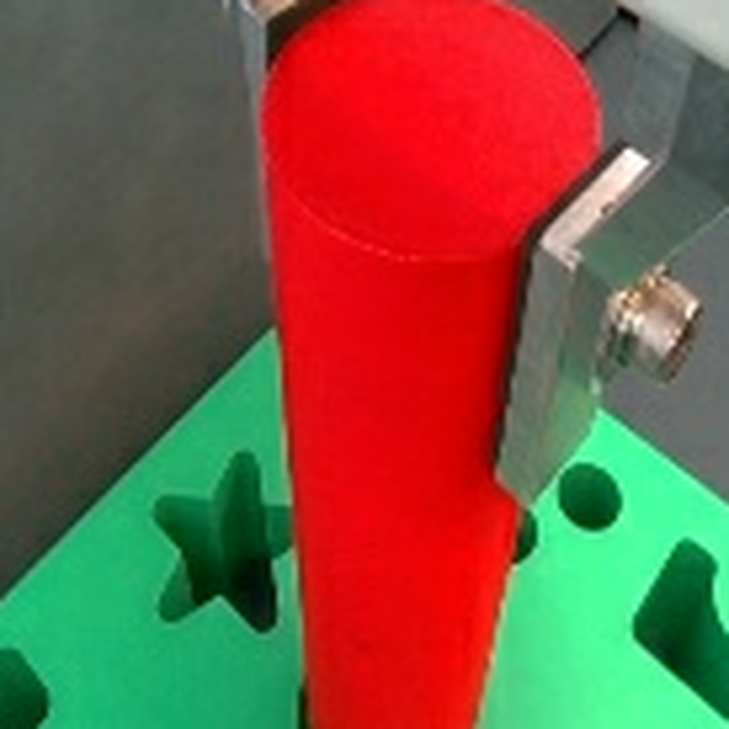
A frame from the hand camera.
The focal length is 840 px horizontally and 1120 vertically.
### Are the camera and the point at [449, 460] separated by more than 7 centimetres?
Yes.

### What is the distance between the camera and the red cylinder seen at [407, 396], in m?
0.123 metres.

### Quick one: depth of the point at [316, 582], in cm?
16.4 centimetres.

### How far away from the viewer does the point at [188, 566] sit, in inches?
11.7 inches.

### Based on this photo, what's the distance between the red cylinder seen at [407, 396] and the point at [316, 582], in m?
0.053 metres.

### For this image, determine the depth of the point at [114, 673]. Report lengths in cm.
24.5 centimetres.

